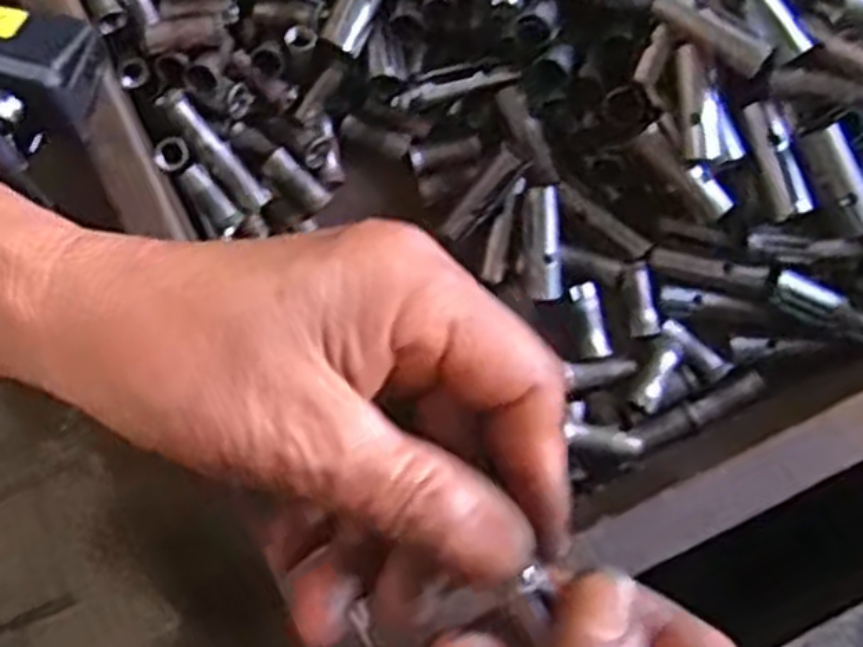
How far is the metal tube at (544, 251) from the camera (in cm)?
33.4
